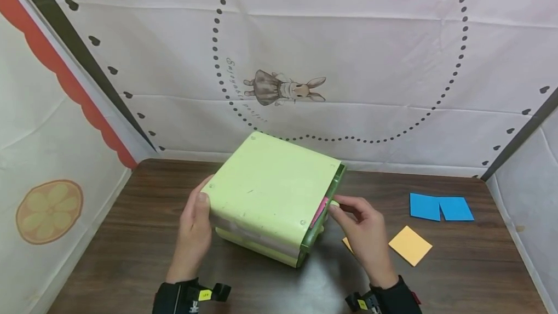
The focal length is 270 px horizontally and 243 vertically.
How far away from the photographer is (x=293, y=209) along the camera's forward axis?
43.2cm

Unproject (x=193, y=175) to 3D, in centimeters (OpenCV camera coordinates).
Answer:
(-23.5, 5.7, 78.8)

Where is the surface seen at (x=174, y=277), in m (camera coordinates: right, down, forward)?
(-0.152, 0.198, 0.420)

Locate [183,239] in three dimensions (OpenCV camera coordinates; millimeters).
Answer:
(-146, 142, 439)

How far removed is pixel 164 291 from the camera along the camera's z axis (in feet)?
1.37

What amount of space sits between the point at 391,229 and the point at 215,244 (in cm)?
42.1

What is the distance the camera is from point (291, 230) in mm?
421

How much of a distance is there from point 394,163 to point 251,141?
0.41 meters

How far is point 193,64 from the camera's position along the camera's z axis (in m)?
0.55

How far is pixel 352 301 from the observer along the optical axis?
0.42m

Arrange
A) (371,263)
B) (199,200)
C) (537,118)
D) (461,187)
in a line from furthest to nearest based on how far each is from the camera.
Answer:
1. (461,187)
2. (537,118)
3. (199,200)
4. (371,263)

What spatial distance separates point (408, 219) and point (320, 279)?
271 mm

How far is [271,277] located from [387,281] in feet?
0.93

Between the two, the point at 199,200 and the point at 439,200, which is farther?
the point at 439,200

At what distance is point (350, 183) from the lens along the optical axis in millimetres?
744

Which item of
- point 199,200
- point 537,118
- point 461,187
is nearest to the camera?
point 199,200

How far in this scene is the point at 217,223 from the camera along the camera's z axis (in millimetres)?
546

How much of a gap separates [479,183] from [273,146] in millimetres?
616

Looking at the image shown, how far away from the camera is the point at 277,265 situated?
594 millimetres

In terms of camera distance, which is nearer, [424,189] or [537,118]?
[537,118]

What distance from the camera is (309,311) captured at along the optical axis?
53.0cm

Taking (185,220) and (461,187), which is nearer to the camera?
(185,220)

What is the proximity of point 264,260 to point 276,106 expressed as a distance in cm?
38.5
